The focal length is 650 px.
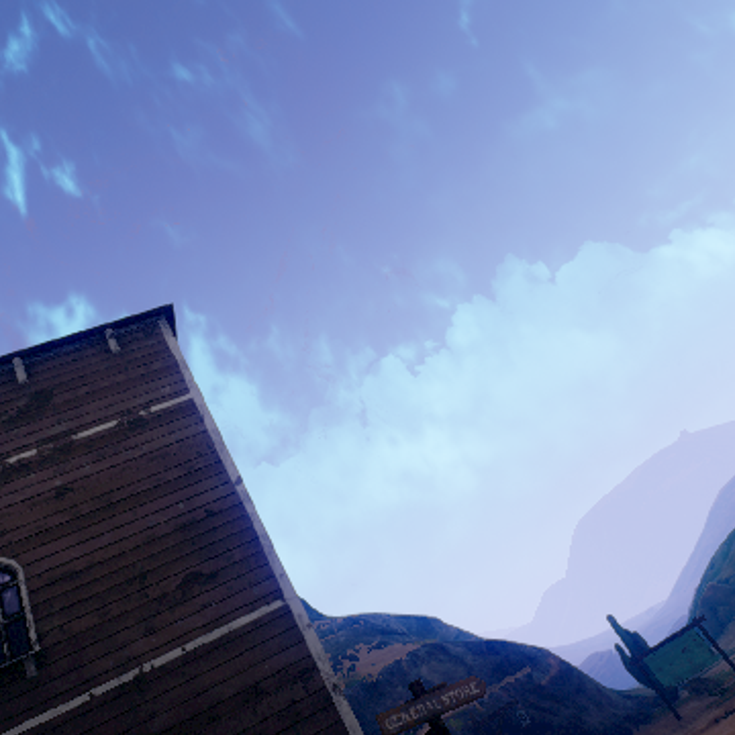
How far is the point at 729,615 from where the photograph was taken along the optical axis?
2116 inches

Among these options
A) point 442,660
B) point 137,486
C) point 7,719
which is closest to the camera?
point 7,719

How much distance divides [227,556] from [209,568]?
13.2 inches

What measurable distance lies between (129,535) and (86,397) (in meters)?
2.86

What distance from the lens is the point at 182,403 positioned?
11784 mm

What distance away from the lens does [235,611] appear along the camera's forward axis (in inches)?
388

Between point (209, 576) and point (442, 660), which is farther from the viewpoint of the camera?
point (442, 660)

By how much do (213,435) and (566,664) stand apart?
90.5 feet

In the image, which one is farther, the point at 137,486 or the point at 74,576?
the point at 137,486

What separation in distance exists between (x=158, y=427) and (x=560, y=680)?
26.6 metres

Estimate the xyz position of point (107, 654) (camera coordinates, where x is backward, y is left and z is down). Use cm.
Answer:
(-918, 373, 401)

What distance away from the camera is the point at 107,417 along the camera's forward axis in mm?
11350

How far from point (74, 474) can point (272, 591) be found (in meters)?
3.82

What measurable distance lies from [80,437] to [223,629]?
13.4 ft

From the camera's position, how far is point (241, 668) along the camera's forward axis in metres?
9.41

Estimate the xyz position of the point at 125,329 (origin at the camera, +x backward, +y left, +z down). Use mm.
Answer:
(-12531, 4926, -750)

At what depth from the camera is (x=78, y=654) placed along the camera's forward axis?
9.11 metres

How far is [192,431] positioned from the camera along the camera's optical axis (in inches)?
451

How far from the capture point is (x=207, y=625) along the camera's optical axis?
9660 millimetres

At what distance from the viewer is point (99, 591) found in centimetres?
962

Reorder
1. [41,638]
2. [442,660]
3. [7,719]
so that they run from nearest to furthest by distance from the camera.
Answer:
[7,719] < [41,638] < [442,660]

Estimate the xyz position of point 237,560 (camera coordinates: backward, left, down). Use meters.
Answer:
(-10.27, 2.10, 2.96)
